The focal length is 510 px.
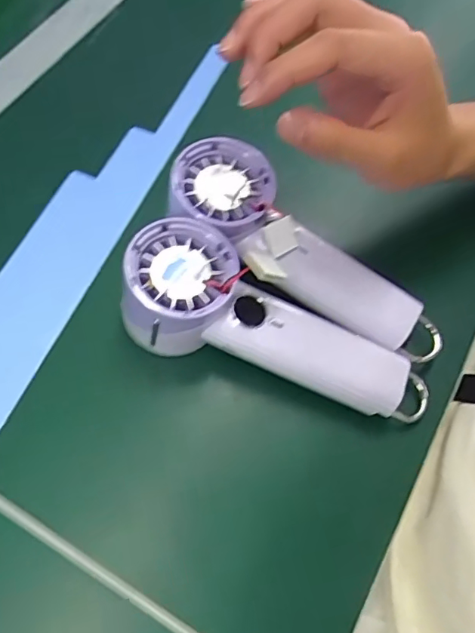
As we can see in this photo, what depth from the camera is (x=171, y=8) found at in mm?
507

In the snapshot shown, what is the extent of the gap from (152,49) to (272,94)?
1.027 feet

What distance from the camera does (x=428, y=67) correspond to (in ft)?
0.82

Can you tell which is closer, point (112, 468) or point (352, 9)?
point (352, 9)

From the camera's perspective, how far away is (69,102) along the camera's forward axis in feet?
1.43

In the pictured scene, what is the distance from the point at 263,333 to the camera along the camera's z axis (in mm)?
298

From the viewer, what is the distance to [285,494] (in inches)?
12.47

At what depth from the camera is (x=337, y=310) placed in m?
0.32

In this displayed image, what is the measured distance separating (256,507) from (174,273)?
154 millimetres

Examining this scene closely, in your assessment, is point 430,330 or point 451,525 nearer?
point 430,330

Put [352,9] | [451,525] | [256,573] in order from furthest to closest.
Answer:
[451,525] → [256,573] → [352,9]

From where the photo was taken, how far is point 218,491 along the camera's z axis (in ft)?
1.05

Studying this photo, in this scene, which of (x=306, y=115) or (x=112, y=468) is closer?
(x=306, y=115)

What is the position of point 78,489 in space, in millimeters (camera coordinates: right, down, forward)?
(-99, 108, 307)

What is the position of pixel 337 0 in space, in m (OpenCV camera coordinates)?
(0.043, -0.139, 0.238)

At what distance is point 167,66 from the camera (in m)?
0.50

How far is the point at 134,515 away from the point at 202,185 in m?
0.21

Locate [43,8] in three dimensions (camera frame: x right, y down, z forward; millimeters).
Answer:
(-419, -658, 1102)

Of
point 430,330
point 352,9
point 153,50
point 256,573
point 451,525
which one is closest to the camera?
point 352,9

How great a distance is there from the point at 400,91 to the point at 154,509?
0.874ft

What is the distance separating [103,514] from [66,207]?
0.699 feet

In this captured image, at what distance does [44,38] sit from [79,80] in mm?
54

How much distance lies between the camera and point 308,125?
250 mm
